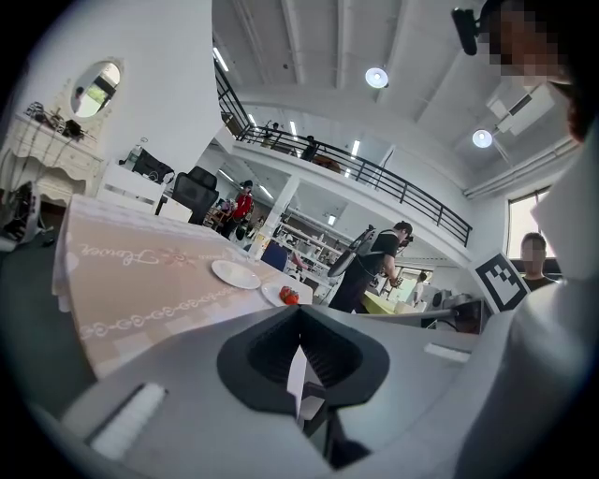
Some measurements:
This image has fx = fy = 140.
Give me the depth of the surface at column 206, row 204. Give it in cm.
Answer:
~139.5 centimetres
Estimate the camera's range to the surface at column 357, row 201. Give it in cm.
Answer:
~304.8 centimetres
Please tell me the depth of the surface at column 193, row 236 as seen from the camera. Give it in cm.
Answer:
~48.9 centimetres
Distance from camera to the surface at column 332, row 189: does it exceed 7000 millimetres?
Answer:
No
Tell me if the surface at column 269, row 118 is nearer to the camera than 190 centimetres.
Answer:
No
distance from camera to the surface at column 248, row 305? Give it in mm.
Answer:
~284 millimetres
